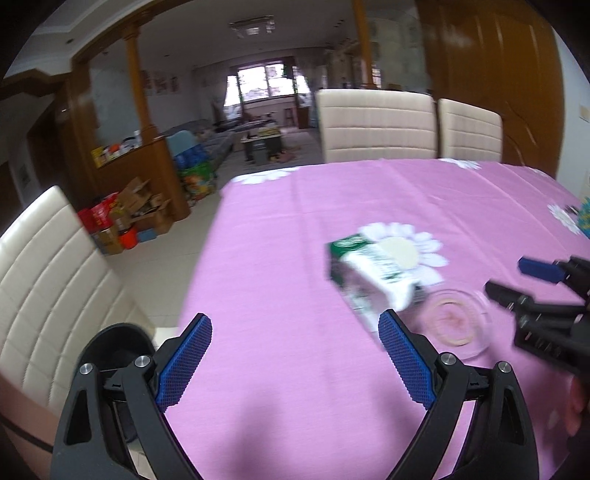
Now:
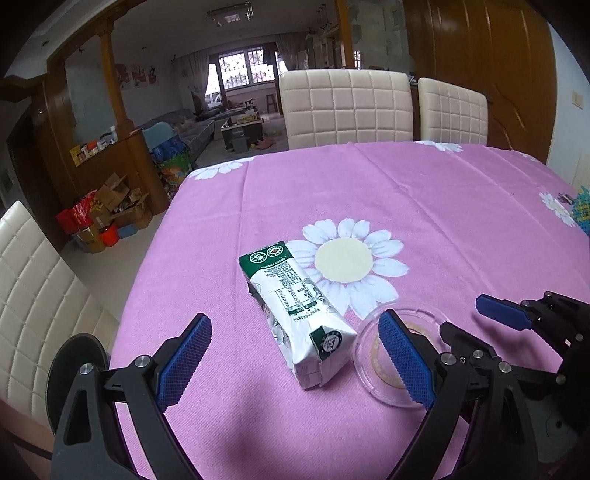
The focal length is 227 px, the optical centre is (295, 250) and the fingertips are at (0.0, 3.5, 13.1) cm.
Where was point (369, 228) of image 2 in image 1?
[413, 230]
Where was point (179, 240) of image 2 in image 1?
[244, 234]
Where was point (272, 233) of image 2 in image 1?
[335, 231]
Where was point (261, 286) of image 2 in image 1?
[358, 262]
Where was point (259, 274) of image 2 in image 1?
[349, 255]
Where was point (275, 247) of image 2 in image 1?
[355, 237]
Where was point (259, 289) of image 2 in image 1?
[357, 264]
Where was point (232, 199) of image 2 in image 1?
[289, 202]
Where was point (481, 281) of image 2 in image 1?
[502, 272]
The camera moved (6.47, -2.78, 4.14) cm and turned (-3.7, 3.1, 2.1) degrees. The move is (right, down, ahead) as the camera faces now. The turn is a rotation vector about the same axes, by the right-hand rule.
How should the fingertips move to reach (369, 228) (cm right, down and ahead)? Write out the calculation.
In image 1: (413, 230)
Lens distortion: too large to triangulate
Depth: about 25.6 cm
Right of the camera: about 8.7 cm
Down from the camera: about -2.6 cm
Offset = (right, down, depth) - fingertips = (8.7, -2.6, 25.6) - (0.0, 3.5, 13.1) = (8.7, -6.1, 12.5) cm
Between the fingers? no
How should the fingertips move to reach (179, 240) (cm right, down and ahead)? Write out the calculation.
In image 1: (244, 234)
Lens distortion: too large to triangulate
Depth: about 28.5 cm
Right of the camera: about -16.0 cm
Down from the camera: about -1.4 cm
Offset = (right, down, depth) - fingertips = (-16.0, -1.4, 28.5) - (0.0, 3.5, 13.1) = (-16.0, -4.9, 15.4) cm
Between the fingers? no
